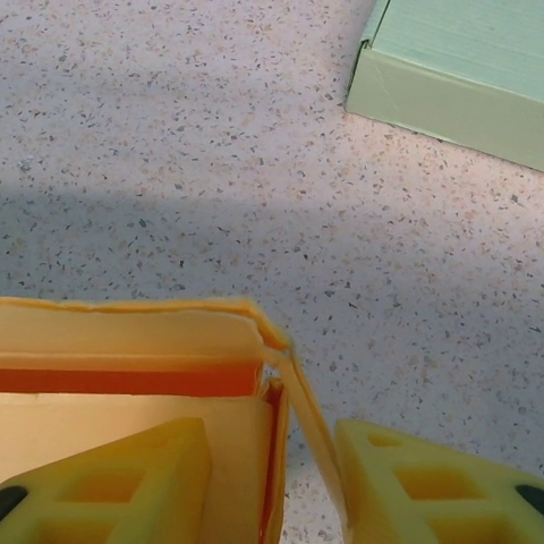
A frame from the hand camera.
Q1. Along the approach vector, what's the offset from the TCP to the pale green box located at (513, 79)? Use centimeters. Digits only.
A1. 15.1

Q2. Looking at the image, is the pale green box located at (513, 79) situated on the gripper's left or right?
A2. right

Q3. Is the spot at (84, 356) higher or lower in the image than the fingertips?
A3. higher

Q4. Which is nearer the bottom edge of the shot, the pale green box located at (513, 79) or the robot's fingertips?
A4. the robot's fingertips

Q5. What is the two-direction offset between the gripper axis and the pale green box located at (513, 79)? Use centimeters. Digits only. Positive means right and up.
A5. 11.3, 6.4

